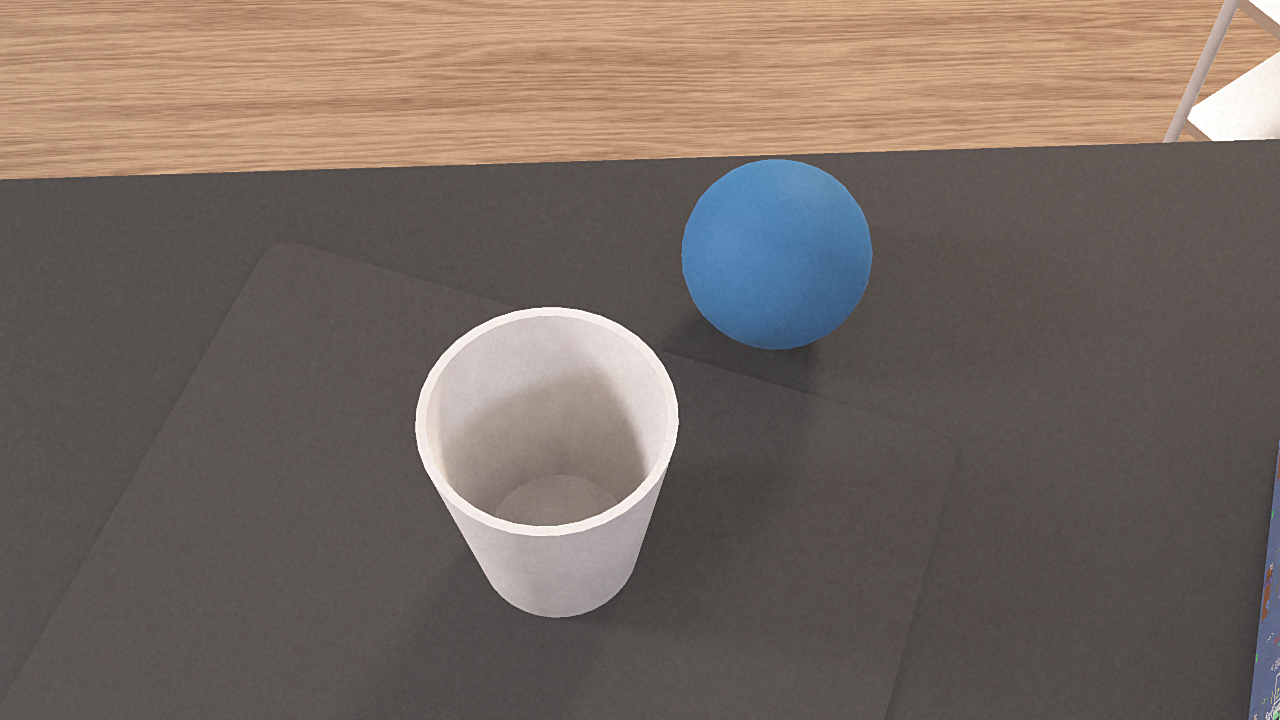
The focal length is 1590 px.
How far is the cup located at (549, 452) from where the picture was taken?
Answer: The depth is 53.5 centimetres.
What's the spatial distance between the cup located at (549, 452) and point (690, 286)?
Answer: Estimated: 7.6 centimetres.
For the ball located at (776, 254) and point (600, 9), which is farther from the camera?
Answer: Point (600, 9).
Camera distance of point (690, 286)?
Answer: About 55.4 centimetres from the camera.
